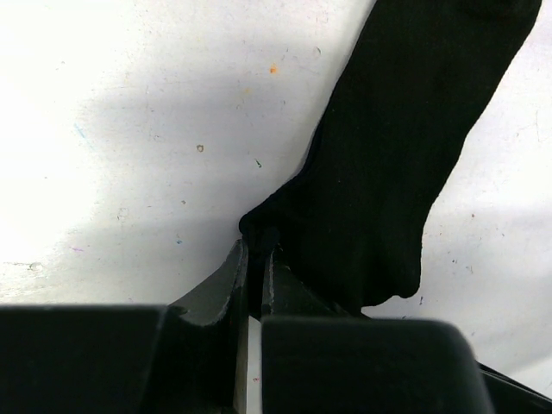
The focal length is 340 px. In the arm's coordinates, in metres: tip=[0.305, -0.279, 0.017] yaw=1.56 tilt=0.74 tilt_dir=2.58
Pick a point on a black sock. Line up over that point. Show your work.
Black sock: at (428, 64)
Spot straight below the gripper: (254, 242)
Offset right in the image ~ 0.088 m
Offset up in the image ~ 0.082 m
Image right, in the arm's axes = (cos(yaw), sin(yaw)) = (cos(1.56), sin(1.56)) = (0.011, 1.000)
Image up, in the arm's axes = (-sin(yaw), cos(yaw)) = (-1.000, 0.011)
Move = offset right * image right + offset up * image up = 0.088 * (0.011, 1.000) + 0.082 * (-1.000, 0.011) = (-0.081, 0.089) m
Target = tip + move = (0.305, -0.279) + (-0.081, 0.089) = (0.224, -0.190) m
Distance to move = sqrt((-0.081)**2 + 0.089**2) = 0.120 m
Lined up to begin with (within 0.02 m)? 0.120 >= 0.02, so no
